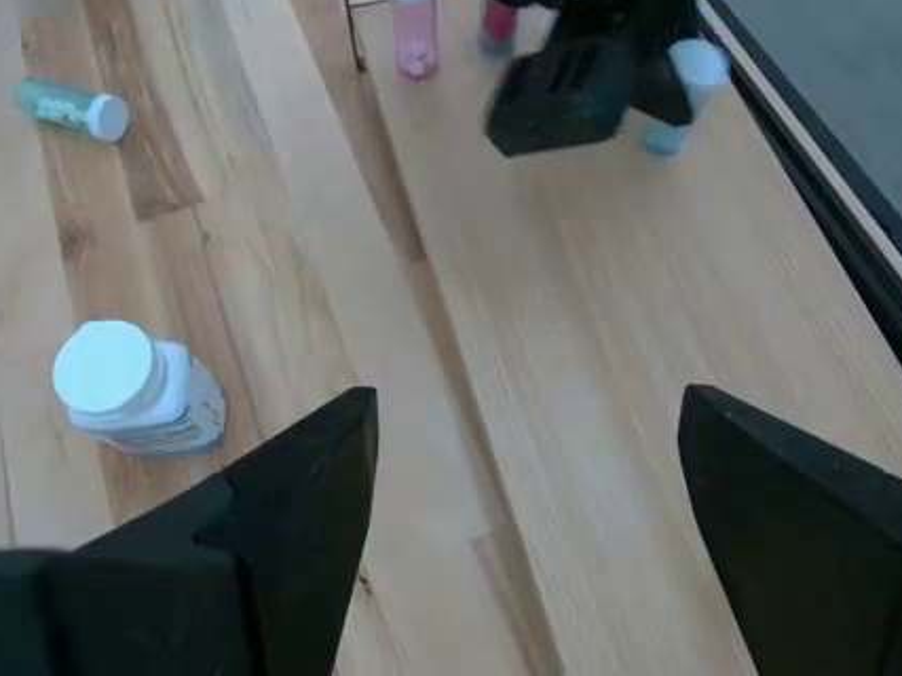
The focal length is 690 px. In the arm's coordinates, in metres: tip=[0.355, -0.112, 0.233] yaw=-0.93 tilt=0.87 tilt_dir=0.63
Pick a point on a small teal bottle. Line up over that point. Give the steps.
Small teal bottle: pixel (87, 113)
Where the gripper would land: (490, 593)
Gap right in the image ≈ -0.235 m
Gap up in the image ≈ 0.253 m
Image right, in the arm's axes = (cos(yaw), sin(yaw)) = (cos(-0.93), sin(-0.93)) = (0.598, -0.802)
Image up, in the arm's axes = (-sin(yaw), cos(yaw)) = (0.802, 0.598)
Move = gap right × image right + gap up × image up = -0.235 × (0.598, -0.802) + 0.253 × (0.802, 0.598) = (0.062, 0.340) m
New position = tip + move = (0.355, -0.112) + (0.062, 0.340) = (0.417, 0.228) m
Length of the move = √(0.062² + 0.340²) = 0.346 m
Already lined up (within 0.02 m)? 0.346 ≥ 0.02, so no
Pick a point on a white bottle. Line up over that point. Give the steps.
White bottle: pixel (138, 391)
Where the gripper would land: (490, 593)
Gap right in the image ≈ -0.141 m
Gap up in the image ≈ 0.063 m
Image right, in the arm's axes = (cos(yaw), sin(yaw)) = (cos(-0.93), sin(-0.93)) = (0.598, -0.802)
Image up, in the arm's axes = (-sin(yaw), cos(yaw)) = (0.802, 0.598)
Move = gap right × image right + gap up × image up = -0.141 × (0.598, -0.802) + 0.063 × (0.802, 0.598) = (-0.034, 0.151) m
New position = tip + move = (0.355, -0.112) + (-0.034, 0.151) = (0.321, 0.039) m
Length of the move = √((-0.034)² + 0.151²) = 0.155 m
Already lined up (within 0.02 m)? 0.155 ≥ 0.02, so no
